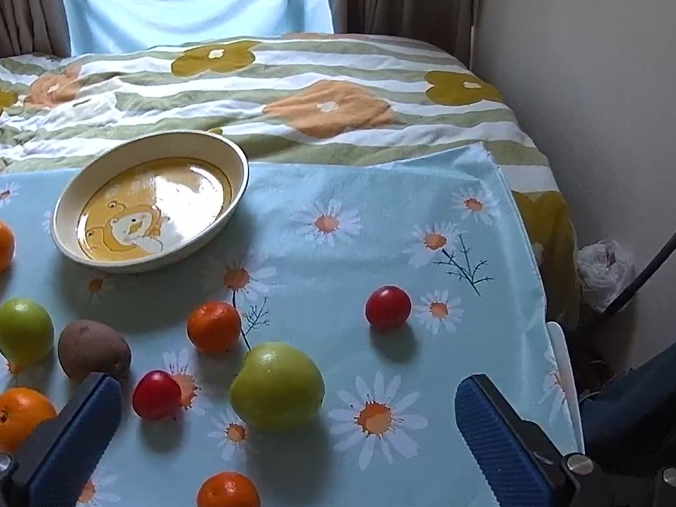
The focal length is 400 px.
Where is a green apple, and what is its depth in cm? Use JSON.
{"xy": [277, 384], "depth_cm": 21.1}
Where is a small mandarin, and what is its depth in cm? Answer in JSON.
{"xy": [228, 500], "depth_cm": 18.1}
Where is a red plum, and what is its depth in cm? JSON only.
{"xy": [156, 394], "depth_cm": 23.1}
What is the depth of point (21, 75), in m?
1.134
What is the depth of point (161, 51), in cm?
112.8
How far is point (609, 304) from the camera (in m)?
0.589
